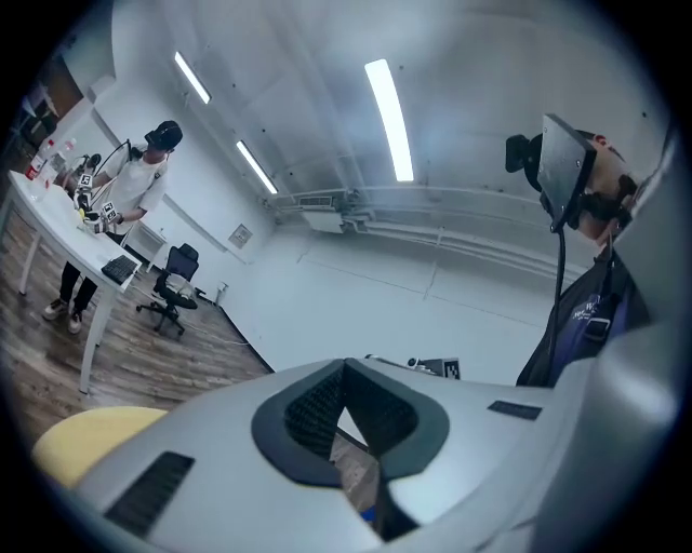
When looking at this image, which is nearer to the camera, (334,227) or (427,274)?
(427,274)

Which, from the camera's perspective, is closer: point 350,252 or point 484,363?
point 484,363

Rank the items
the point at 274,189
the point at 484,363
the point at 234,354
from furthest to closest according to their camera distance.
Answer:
the point at 274,189 > the point at 234,354 > the point at 484,363

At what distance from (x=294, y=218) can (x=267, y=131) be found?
2.414 meters

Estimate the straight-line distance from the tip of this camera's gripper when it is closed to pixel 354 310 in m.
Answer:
2.580

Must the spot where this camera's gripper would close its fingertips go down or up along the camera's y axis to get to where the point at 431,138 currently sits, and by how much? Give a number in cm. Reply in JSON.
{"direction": "up", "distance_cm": 199.9}

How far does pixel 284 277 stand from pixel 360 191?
2480 mm

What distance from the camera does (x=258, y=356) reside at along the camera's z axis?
272.5 cm

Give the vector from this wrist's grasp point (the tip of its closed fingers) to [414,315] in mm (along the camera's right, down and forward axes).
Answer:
(979, 563, 2134)

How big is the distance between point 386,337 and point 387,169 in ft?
8.861

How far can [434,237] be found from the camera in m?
2.202

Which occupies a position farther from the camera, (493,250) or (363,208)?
(363,208)

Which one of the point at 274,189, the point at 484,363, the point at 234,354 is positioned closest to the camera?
the point at 484,363

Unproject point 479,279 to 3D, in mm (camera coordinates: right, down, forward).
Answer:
(2049, 83, 2122)

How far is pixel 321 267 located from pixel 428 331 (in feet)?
7.599

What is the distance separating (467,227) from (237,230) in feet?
17.889

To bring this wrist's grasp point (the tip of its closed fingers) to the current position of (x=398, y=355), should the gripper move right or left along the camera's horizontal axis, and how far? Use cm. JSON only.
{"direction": "right", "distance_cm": 69.6}

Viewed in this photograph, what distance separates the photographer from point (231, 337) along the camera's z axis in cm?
283.1

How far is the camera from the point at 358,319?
2523 mm

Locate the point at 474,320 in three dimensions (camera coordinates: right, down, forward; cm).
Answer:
(176.8, 64.8, 189.4)

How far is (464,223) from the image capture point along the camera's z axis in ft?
8.272

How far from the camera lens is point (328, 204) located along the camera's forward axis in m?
2.886

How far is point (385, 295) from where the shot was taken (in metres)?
2.572

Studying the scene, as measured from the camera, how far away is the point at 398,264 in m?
2.773

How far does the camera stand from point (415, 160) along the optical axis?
7.149 ft

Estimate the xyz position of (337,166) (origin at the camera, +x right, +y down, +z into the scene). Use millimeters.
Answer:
(-163, -1896, 2577)

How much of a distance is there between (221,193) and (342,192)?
322.0cm
